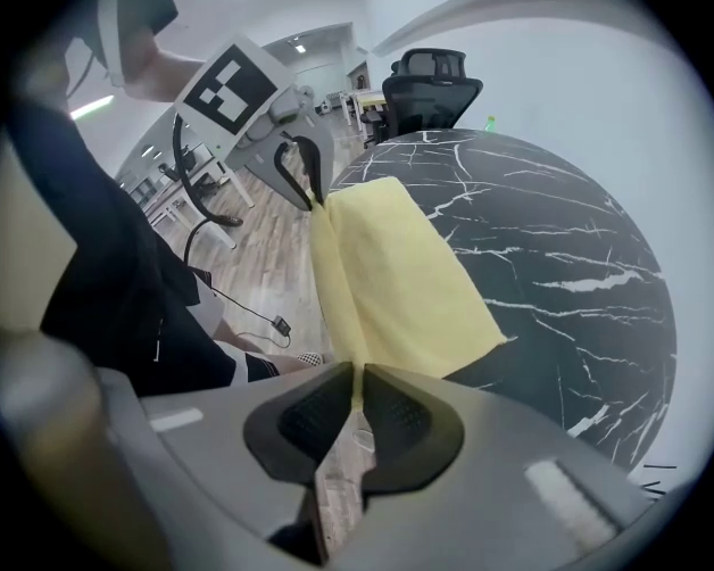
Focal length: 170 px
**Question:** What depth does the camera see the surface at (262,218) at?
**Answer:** Approximately 160.6cm.

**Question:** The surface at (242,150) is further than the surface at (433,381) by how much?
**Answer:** By about 4.1cm.

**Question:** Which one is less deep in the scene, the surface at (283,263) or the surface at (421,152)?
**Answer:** The nearer one is the surface at (421,152).

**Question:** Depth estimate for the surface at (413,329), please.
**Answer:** 13.5cm or so.

